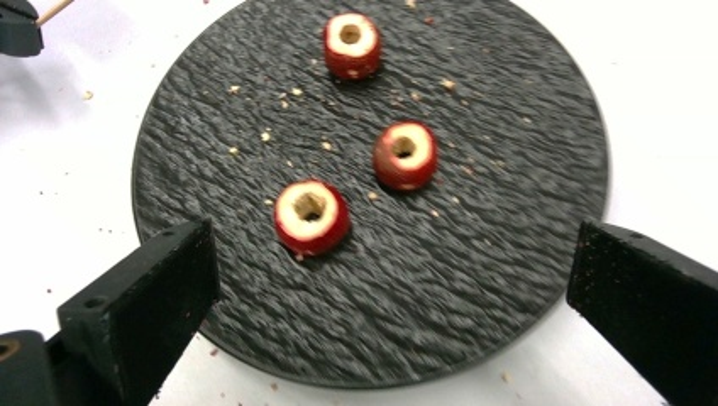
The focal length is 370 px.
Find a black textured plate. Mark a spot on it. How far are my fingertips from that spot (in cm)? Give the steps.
Where the fingertips would meet: pixel (387, 224), depth ≈ 11.2 cm
Black textured plate: pixel (373, 317), depth ≈ 14.1 cm
Ahead = object depth - fingertip depth = 14.1 - 11.2 = 2.9 cm
Right of the fingertips ≈ -0.3 cm
Down from the fingertips ≈ 3.7 cm
Total distance = √(ahead² + right² + down²) = √(2.9² + (-0.3)² + 3.7²) = 4.7 cm
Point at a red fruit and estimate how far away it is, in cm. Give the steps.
Pixel: (353, 41)
Opposite edges: (324, 46), (380, 46)
Size in pixels = 380 - 324 = 56 px
Physical size ≈ 2.7 cm
Depth = focal length × physical size / size in pixels = 370 × 2.7 / 56 = 17.8 cm
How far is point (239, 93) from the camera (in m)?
0.189
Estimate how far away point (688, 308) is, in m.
0.061
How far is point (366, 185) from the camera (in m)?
0.169
